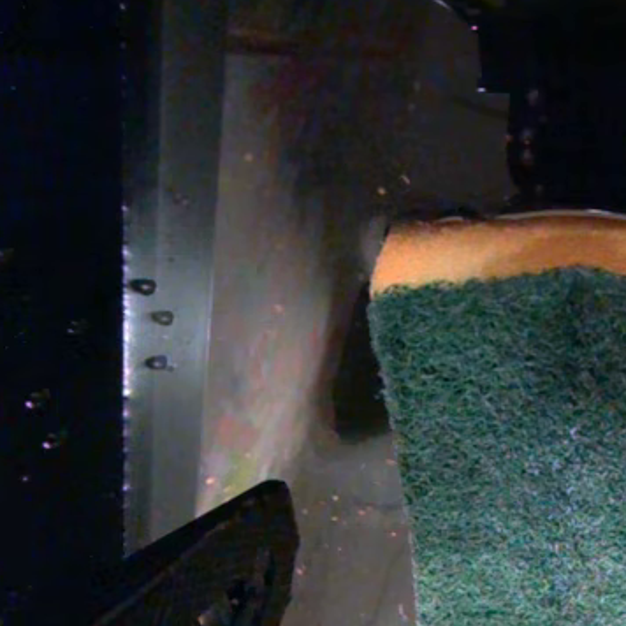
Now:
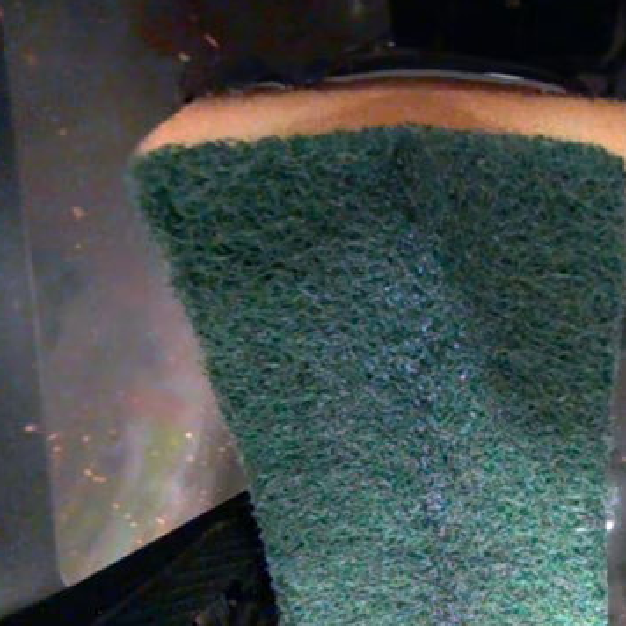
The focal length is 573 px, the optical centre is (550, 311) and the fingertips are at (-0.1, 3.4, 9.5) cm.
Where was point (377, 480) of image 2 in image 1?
[516, 558]
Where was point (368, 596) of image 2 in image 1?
out of view
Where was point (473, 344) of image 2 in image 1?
[616, 449]
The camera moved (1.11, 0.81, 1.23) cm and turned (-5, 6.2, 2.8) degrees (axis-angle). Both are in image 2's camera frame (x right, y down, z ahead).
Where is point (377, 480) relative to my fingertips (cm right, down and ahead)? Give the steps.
In image 1: (516, 558)
Lens distortion: small
Corrected for the turn = (516, 558) rotated by (5, -6.2, -2.8) degrees = (466, 506)
Disparity in x = 466 - 377 = 89 px
Pixels from centre = 466 - 550 = -84 px
Depth = (focal length * move right - pixels from centre * move ahead) / disparity = (573 * 1.11 - (-84) * 1.23) / 89 = (636.03 - (-103.32)) / 89 = 739.35 / 89 = 8.3 cm
Right of the camera = (x - centre x) * depth / focal length = (377 - 550) * 8.3 / 573 = -2.5 cm
Down from the camera = (y - centre y) * depth / focal length = (480 - 311) * 8.3 / 573 = 2.4 cm
From the fingertips = (right, down, depth) - fingertips = (-2.5, 2.4, 8.3) - (-0.1, 3.4, 9.5) = (-2.4, -1.0, -1.2) cm
Between the fingers? maybe
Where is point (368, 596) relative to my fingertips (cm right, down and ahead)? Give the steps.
In image 1: out of view, so can't triangulate
Estimated depth ≈ 8.5 cm
Right of the camera = (x - centre x) * depth / focal length = (368 - 550) * 8.5 / 573 = -2.7 cm
Down from the camera = (y - centre y) * depth / focal length = (596 - 311) * 8.5 / 573 = 4.2 cm
From the fingertips = (right, down, depth) - fingertips = (-2.7, 4.2, 8.5) - (-0.1, 3.4, 9.5) = (-2.6, 0.8, -1.0) cm
Between the fingers? maybe
